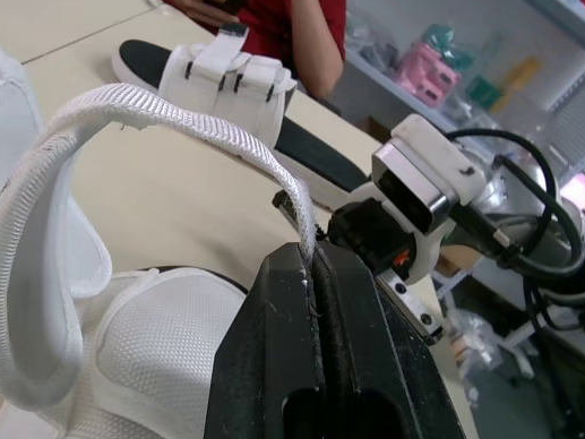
How far does the camera sit from the strap @ (x=153, y=110) (inches)? Reply in plain English. -> About 2.8 inches.
How far does the camera sit from point (x=278, y=105) (inches)? Reply in plain English. -> About 14.6 inches.
How far does the camera sit from point (x=111, y=436) (inches)? Reply in plain English. -> About 4.2 inches.
How far does the camera sit from point (x=88, y=239) (inches)? Reply in plain English. -> About 6.0 inches.
How far does the camera sit from point (x=223, y=37) (inches)? Reply in plain English. -> About 15.5 inches.
